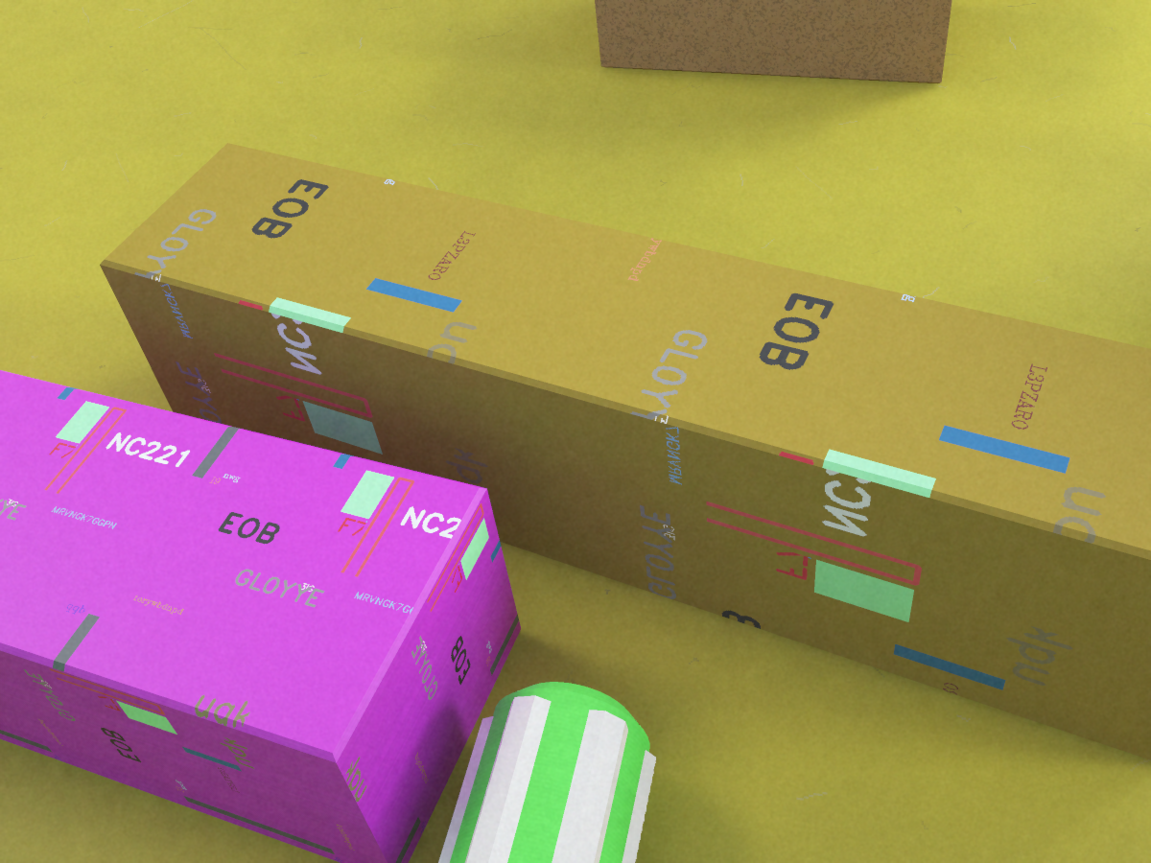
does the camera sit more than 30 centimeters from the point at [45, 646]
no
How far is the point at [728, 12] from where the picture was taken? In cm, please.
I'd estimate 31.3 centimeters.
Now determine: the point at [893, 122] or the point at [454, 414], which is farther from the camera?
That would be the point at [893, 122].
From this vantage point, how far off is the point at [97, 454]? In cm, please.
It's 20.0 centimeters away.
